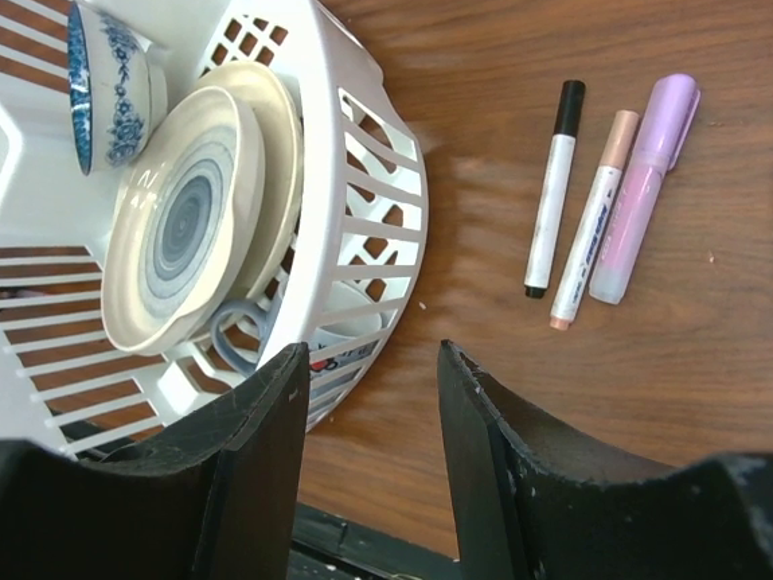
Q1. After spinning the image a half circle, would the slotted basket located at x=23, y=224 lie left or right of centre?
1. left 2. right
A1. 2. right

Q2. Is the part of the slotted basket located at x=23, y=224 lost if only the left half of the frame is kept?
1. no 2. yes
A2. 1. no

